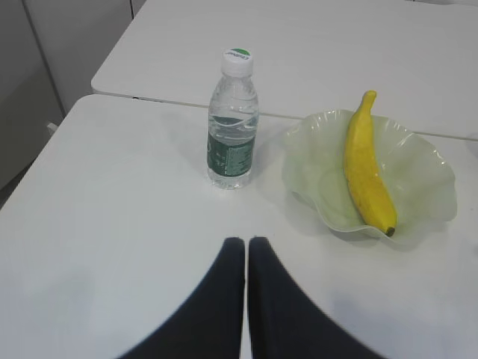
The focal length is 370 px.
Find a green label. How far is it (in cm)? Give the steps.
Location: (229, 161)
Endpoints: (207, 154), (252, 158)
Size in the image = √((252 - 207)² + (158 - 154)²) = 45 px
Actual size ≈ 5.4 cm
Depth = focal length × actual size / size in the image = 370 × 5.4 / 45 = 44.4 cm
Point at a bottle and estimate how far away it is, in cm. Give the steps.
Location: (234, 104)
Endpoints: (208, 118), (257, 119)
Size in the image = √((257 - 208)² + (119 - 118)²) = 49 px
Actual size ≈ 5.5 cm
Depth = focal length × actual size / size in the image = 370 × 5.5 / 49 = 41.5 cm
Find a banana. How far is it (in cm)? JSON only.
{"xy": [369, 194], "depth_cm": 43.6}
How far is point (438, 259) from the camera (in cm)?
42.5
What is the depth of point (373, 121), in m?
0.513
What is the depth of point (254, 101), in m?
0.398
